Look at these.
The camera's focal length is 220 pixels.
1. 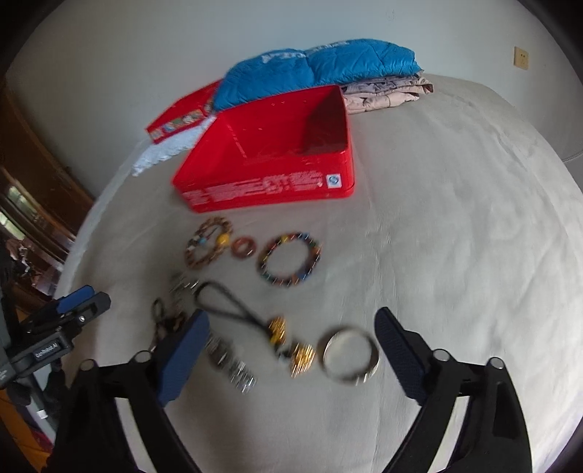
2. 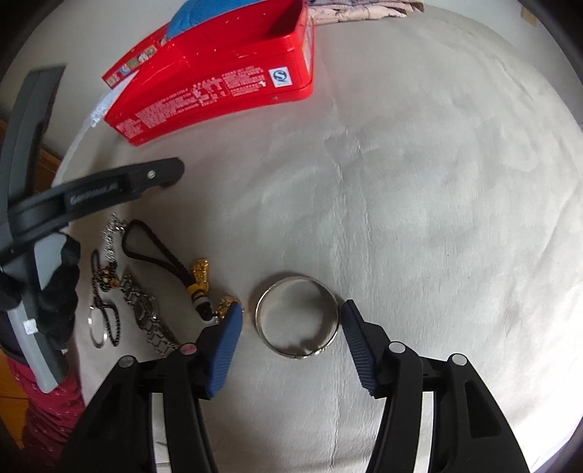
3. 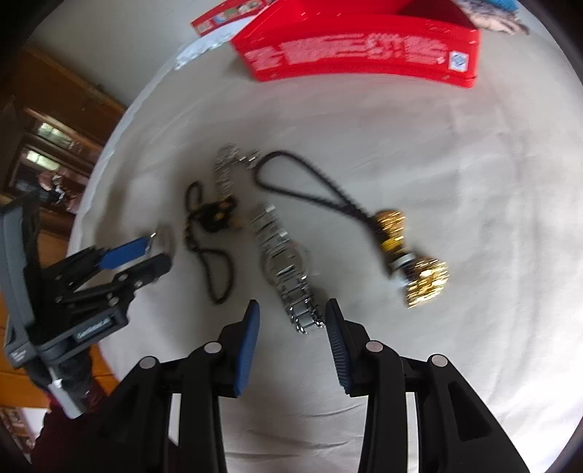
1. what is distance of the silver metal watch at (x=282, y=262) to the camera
13.8cm
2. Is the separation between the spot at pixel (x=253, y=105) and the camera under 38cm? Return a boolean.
True
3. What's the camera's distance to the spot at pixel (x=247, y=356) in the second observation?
12.6cm
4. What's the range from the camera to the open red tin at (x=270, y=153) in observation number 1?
36.4cm
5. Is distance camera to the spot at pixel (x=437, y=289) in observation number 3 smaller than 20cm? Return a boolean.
True
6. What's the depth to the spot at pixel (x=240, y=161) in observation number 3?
18.3cm
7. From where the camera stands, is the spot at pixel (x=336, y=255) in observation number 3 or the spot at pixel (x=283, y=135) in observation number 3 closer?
The spot at pixel (x=336, y=255) in observation number 3
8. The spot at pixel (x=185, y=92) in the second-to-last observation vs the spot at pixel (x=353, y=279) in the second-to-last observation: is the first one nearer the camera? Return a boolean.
False
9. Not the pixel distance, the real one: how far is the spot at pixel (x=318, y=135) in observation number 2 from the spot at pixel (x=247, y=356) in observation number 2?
16.3cm
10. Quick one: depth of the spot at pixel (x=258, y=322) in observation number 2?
13.0cm
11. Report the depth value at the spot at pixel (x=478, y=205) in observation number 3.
10.4cm
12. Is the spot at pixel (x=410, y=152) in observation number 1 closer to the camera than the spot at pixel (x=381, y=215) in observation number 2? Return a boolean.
False
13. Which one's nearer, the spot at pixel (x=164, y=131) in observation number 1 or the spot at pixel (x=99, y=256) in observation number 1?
The spot at pixel (x=99, y=256) in observation number 1
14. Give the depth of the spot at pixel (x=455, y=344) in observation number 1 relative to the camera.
14.8cm
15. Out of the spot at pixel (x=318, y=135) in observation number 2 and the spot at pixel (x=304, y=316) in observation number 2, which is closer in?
The spot at pixel (x=304, y=316) in observation number 2
